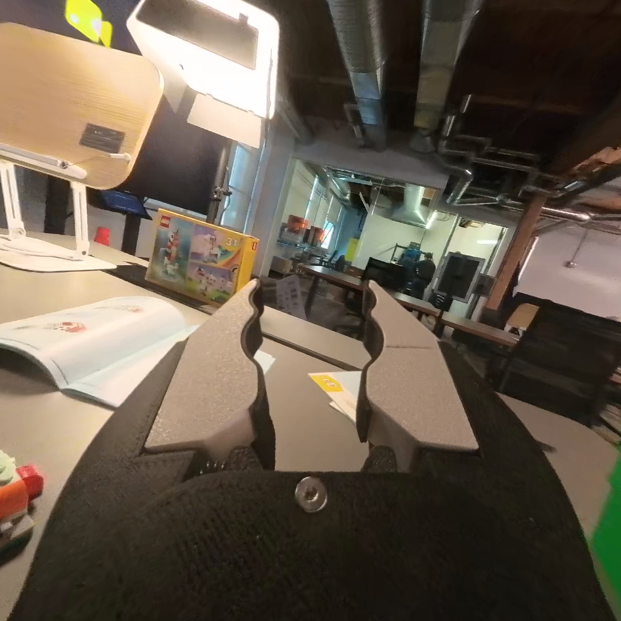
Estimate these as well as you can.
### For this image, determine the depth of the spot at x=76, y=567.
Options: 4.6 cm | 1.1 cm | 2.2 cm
4.6 cm

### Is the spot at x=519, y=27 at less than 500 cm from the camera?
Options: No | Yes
Yes

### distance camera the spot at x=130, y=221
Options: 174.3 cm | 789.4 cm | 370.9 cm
174.3 cm

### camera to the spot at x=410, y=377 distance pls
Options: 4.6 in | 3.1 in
3.1 in

